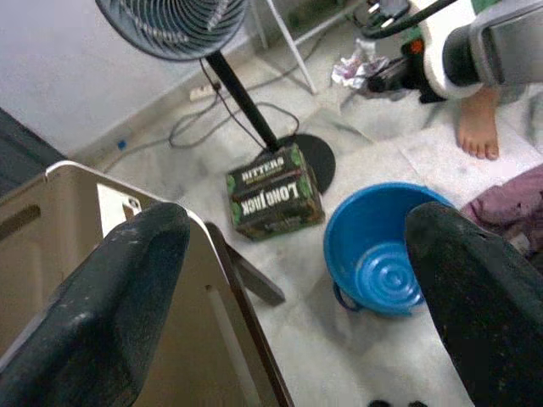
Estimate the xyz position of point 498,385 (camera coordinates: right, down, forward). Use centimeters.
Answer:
(4.2, 3.4, 6.5)

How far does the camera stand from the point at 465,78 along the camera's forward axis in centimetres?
27.9

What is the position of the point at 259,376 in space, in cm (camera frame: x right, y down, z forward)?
(-1.4, 16.6, 33.6)

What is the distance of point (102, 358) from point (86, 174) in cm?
32.3

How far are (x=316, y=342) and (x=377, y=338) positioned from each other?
0.477ft

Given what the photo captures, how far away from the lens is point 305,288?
918 millimetres

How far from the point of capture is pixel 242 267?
695mm

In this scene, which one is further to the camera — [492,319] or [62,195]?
[62,195]

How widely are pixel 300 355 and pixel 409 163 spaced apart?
0.61m

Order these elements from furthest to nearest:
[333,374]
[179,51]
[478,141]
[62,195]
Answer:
[478,141] → [333,374] → [179,51] → [62,195]

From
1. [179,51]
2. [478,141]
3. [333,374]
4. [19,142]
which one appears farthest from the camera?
[19,142]

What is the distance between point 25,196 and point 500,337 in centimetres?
37.3

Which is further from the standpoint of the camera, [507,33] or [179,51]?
[179,51]

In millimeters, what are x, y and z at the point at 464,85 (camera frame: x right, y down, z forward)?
(160, -101, 287)

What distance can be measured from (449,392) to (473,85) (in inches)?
27.03

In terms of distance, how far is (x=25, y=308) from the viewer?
0.878 ft

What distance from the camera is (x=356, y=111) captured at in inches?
44.91

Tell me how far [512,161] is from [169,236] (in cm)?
107.3

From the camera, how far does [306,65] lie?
4.317 ft

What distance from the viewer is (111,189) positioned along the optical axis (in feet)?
1.15

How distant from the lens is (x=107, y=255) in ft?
0.21

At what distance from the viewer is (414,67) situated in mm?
320

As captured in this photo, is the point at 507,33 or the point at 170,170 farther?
the point at 170,170
